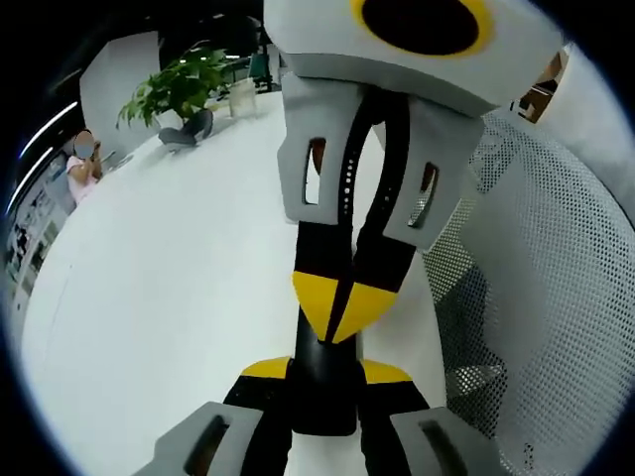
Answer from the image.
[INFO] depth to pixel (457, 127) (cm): 6.1
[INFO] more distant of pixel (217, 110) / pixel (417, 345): pixel (217, 110)
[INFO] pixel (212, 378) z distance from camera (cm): 11.7
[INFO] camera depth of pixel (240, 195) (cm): 24.9
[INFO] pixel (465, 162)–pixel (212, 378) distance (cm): 19.8
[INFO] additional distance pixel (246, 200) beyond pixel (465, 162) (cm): 17.3
